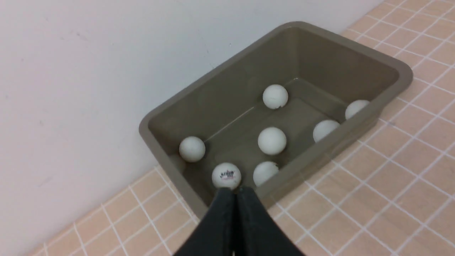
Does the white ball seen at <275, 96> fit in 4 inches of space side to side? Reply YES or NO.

YES

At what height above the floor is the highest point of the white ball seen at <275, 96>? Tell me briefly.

Its top is 1.3 inches up.

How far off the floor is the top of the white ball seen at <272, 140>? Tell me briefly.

Its top is 1.5 inches up.

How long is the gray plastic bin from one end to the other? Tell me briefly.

Probably 11.8 inches.

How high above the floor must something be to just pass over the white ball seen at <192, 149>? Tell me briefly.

It reaches 1.5 inches.

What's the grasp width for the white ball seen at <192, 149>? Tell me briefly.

My estimate is 1.5 inches.

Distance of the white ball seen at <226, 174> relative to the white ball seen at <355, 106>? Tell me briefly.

The distance is about 7.6 inches.

